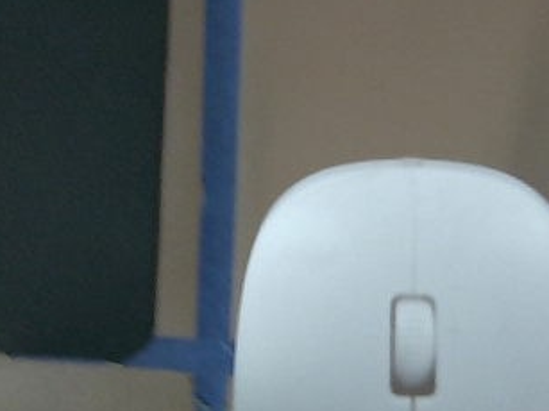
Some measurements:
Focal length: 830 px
is the camera less than 35 cm away from pixel [446, 386]
a: Yes
b: No
Answer: a: Yes
Given 9 cm, is pixel [388, 320] nearer the camera than that?
a: Yes
b: No
Answer: b: No
How far is pixel [446, 404] from where the picture was taken?
a: 30.7 cm
b: 14.1 cm
Answer: b: 14.1 cm
What distance is pixel [489, 222] from the camera at?
a: 4.0 cm
b: 26.4 cm
c: 7.5 cm
d: 14.1 cm
Answer: d: 14.1 cm
What's the distance to pixel [20, 18] from the camera position?
a: 22.3 cm
b: 41.5 cm
c: 12.0 cm
d: 6.4 cm
Answer: a: 22.3 cm
